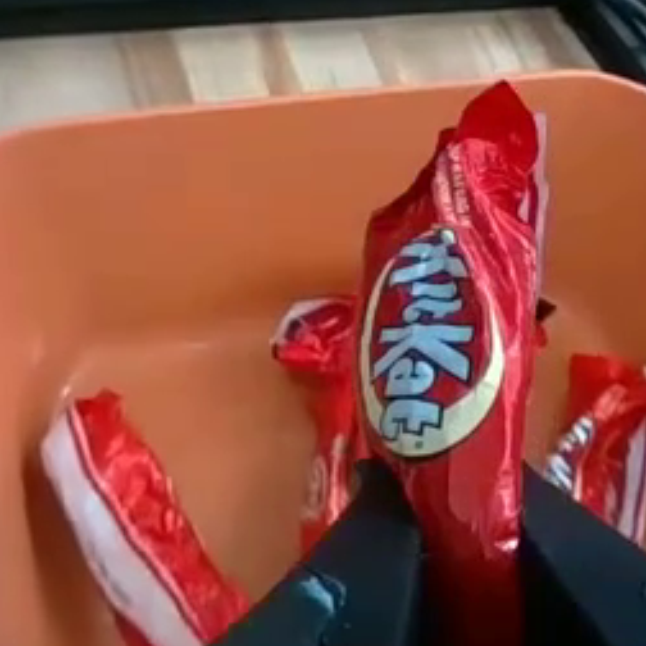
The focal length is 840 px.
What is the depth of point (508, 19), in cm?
39.4
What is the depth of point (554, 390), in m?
0.262
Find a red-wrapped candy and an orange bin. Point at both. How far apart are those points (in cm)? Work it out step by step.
Red-wrapped candy: pixel (452, 239), depth ≈ 10.2 cm
Orange bin: pixel (121, 237), depth ≈ 22.6 cm
Offset across the image ≈ 8.2 cm
Depth offset = 22.6 − 10.2 = 12.4 cm
Total distance = √(offset across the image² + depth offset²) = √(8.2² + 12.4²) = 14.9 cm
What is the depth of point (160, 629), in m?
0.179
